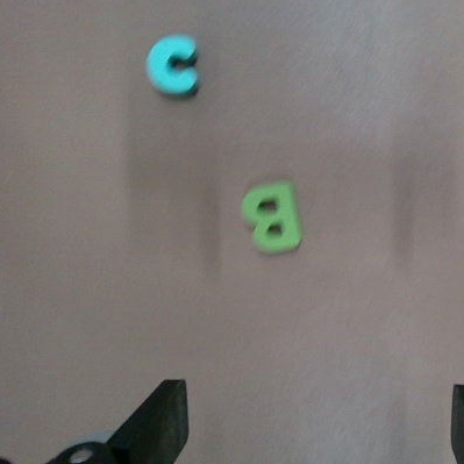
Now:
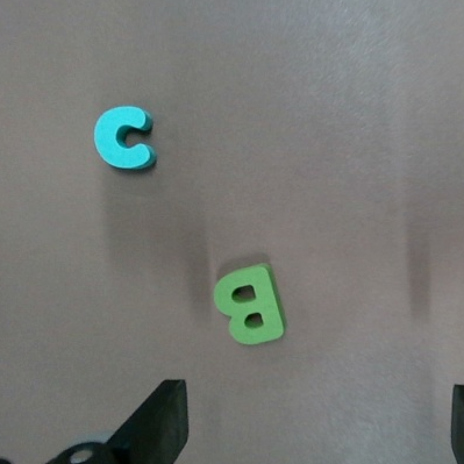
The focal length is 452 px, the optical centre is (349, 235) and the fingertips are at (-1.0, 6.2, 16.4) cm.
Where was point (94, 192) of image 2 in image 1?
[141, 115]
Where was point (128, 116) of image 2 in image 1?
[179, 44]
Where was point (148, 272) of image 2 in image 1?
[183, 190]
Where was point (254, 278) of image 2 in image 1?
[277, 193]
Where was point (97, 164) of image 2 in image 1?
[145, 88]
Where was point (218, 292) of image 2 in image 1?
[245, 205]
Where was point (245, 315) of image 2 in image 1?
[267, 226]
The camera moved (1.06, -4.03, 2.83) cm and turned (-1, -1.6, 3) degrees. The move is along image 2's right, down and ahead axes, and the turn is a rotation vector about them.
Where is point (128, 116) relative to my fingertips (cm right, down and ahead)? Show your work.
Same point in image 1: (179, 44)
Lens distortion: small
Corrected for the turn = (179, 44) rotated by (1, 1.6, -3) degrees = (182, 46)
Shift in y = 46 − 116 = -70 px
Pixels from centre = 46 − 235 = -189 px
Depth = (focal length × move down − pixels from centre × move ahead) ÷ shift = (452 × (-4.03) − (-189) × 2.83) ÷ (-70) = (-1821.56 − (-534.87)) ÷ (-70) = -1286.69 ÷ (-70) = 18.4 cm
Right of the camera = (x − centre x) × depth ÷ focal length = (128 − 349) × 18.4 ÷ 452 = -9.0 cm
Down from the camera = (y − centre y) × depth ÷ focal length = (116 − 235) × 18.4 ÷ 452 = -4.8 cm
Offset = (right, down, depth) − fingertips = (-9.0, -4.8, 18.4) − (-1.0, 6.2, 16.4) = (-8.0, -11.0, 2.0) cm
Would closing now pinch that exact spot? no
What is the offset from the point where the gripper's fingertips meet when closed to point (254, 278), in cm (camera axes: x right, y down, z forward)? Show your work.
Same point in image 1: (277, 193)
Lens distortion: small
Corrected for the turn = (277, 193) rotated by (1, 1.6, -3) degrees = (287, 189)
Shift in y = 189 − 278 = -89 px
Pixels from centre = 189 − 235 = -46 px
Depth = (focal length × move down − pixels from centre × move ahead) ÷ shift = (452 × (-4.03) − (-46) × 2.83) ÷ (-89) = (-1821.56 − (-130.18)) ÷ (-89) = -1691.38 ÷ (-89) = 19.0 cm
Right of the camera = (x − centre x) × depth ÷ focal length = (254 − 349) × 19.0 ÷ 452 = -4.0 cm
Down from the camera = (y − centre y) × depth ÷ focal length = (278 − 235) × 19.0 ÷ 452 = 1.8 cm
Offset = (right, down, depth) − fingertips = (-4.0, 1.8, 19.0) − (-1.0, 6.2, 16.4) = (-3.0, -4.4, 2.6) cm
Would closing now pinch that exact spot? no
